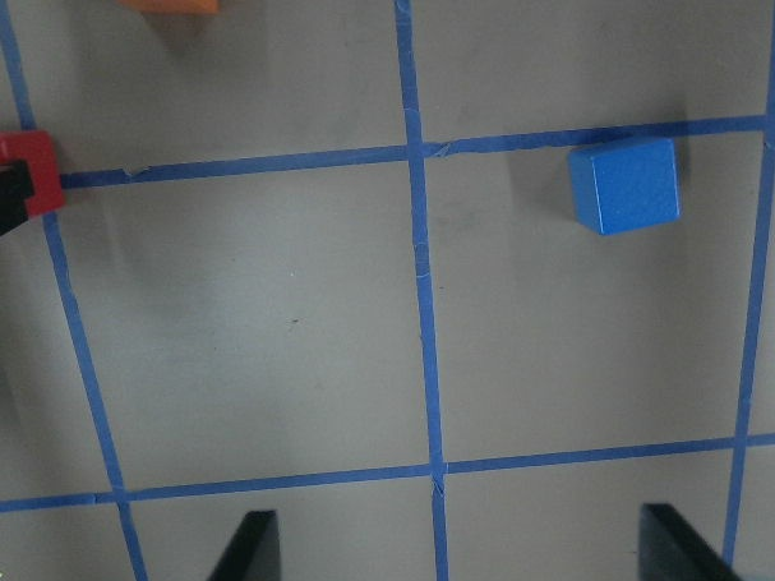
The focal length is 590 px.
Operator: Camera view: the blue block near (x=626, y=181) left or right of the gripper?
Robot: right
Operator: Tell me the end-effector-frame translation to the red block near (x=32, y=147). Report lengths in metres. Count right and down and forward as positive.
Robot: -0.242, -0.131, 0.212
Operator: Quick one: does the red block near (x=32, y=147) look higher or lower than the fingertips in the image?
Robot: higher
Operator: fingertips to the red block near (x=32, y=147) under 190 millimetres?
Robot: nope
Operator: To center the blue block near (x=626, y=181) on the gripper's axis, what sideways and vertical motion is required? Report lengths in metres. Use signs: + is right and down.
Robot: 0.114, -0.109
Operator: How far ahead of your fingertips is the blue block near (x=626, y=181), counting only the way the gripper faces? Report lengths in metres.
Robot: 0.203
